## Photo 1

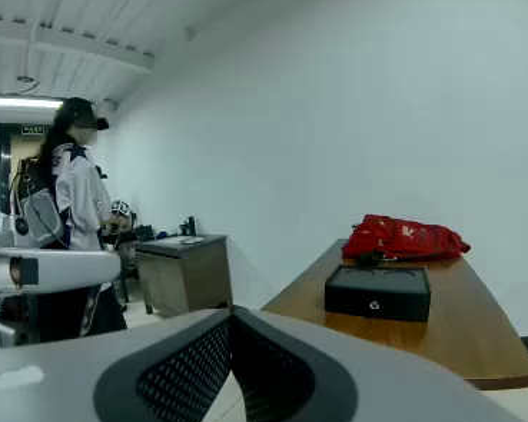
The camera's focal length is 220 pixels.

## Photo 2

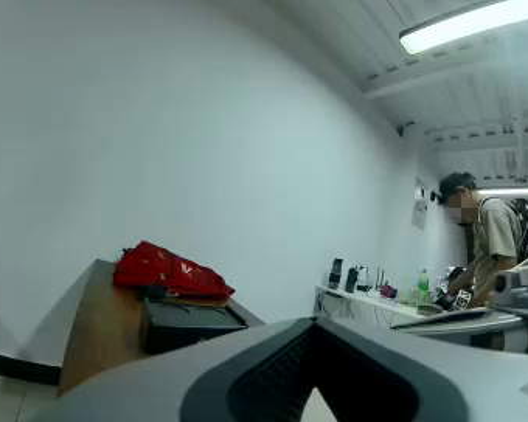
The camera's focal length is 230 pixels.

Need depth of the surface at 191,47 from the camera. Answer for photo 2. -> About 123 centimetres
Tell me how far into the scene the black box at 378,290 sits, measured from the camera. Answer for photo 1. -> About 45 centimetres
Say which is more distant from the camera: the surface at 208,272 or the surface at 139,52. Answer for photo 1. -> The surface at 139,52
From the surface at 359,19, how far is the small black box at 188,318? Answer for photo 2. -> About 231 centimetres
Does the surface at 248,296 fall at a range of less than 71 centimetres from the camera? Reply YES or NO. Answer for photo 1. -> NO
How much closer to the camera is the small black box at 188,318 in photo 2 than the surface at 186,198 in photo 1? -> 149 centimetres
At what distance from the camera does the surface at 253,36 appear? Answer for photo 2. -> About 145 centimetres
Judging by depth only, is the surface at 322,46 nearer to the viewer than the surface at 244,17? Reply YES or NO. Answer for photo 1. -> YES
